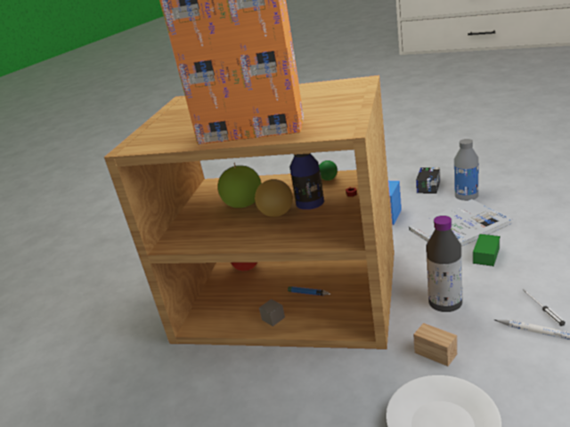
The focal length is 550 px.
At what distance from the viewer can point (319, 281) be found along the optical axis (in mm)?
1088

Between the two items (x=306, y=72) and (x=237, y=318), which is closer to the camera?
(x=237, y=318)

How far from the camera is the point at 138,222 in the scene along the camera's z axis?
0.90 metres

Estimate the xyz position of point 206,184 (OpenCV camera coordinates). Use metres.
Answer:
(-0.164, -0.060, 1.141)

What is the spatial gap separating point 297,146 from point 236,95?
0.376 ft

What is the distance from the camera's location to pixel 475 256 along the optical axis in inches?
42.20

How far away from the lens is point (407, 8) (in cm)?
244.4

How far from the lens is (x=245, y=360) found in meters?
0.95

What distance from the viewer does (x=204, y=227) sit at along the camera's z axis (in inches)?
38.53

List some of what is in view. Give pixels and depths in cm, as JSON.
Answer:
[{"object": "block", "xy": [435, 344], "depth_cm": 85.7}, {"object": "ball", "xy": [273, 197], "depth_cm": 92.7}, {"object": "book", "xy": [465, 221], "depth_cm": 120.0}, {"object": "marker", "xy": [307, 291], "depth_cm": 105.1}]

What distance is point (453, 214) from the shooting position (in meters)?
1.23

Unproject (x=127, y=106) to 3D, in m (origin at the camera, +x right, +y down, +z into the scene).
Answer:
(-0.741, -0.506, 2.581)

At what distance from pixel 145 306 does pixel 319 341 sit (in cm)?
40.4

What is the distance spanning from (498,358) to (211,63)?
626 mm

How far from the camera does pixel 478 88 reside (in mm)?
1979

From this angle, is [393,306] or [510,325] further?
[393,306]

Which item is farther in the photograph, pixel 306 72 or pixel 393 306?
pixel 306 72

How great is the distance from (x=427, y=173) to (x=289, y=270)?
1.557ft
